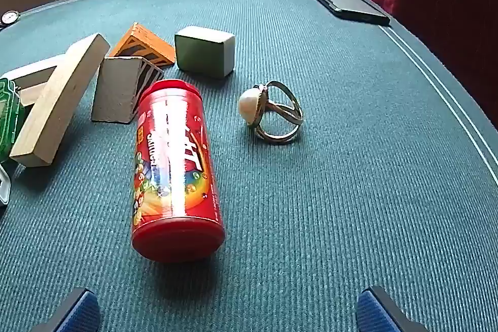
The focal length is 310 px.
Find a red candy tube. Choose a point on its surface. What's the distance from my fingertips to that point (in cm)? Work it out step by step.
Where the fingertips would meet: pixel (232, 285), depth ~ 12.9 cm
Red candy tube: pixel (174, 167), depth ~ 11.8 cm
Forward = object depth - fingertip depth = 11.8 - 12.9 = -1.1 cm
Right of the fingertips ~ -2.2 cm
Down from the fingertips ~ -4.9 cm
Distance = sqrt(forward**2 + right**2 + down**2) = sqrt((-1.1)**2 + (-2.2)**2 + (-4.9)**2) = 5.5 cm
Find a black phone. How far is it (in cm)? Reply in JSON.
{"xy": [347, 2], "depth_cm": 33.5}
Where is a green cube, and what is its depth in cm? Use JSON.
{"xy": [204, 51], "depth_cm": 19.7}
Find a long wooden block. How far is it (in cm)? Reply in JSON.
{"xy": [60, 101], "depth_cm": 15.0}
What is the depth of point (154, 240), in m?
0.108
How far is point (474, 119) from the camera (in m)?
0.196
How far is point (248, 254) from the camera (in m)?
0.128
